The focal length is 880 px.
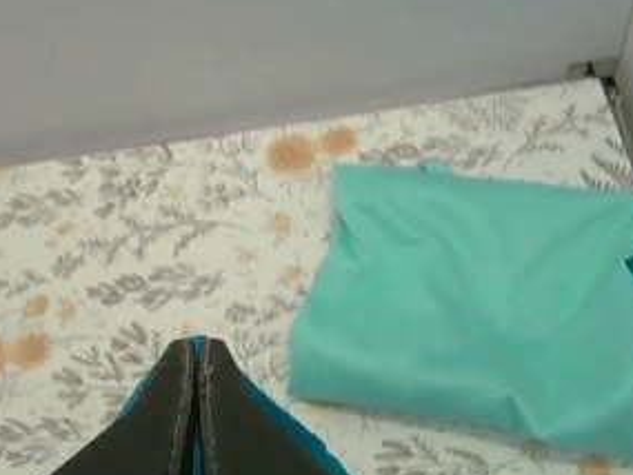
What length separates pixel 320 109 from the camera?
28.89 inches

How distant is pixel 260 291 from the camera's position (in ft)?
2.13

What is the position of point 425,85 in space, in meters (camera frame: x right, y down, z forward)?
(0.087, -0.125, 0.735)

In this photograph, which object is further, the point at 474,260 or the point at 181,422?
the point at 474,260

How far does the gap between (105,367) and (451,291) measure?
251 millimetres

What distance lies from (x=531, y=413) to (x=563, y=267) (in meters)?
0.11

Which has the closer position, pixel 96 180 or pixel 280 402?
pixel 280 402

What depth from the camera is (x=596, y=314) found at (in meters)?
0.57

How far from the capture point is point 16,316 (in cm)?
65.1

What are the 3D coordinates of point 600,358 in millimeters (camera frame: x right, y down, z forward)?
(170, 73, 550)

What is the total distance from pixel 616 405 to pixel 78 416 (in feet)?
1.15

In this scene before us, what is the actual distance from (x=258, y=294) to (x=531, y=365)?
7.84 inches

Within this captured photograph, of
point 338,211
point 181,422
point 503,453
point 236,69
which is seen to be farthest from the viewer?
point 236,69

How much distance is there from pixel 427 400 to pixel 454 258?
10.4 cm

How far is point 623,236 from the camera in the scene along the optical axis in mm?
601

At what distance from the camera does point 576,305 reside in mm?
581

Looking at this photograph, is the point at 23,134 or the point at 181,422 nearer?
the point at 181,422

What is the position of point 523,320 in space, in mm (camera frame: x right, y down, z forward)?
(132, 54, 585)

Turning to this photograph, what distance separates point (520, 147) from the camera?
701 mm

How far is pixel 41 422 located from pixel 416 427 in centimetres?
26.1

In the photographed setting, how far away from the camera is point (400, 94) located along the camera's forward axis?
0.73m

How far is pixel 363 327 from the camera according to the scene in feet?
1.92

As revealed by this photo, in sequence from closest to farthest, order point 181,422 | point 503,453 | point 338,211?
point 181,422, point 503,453, point 338,211
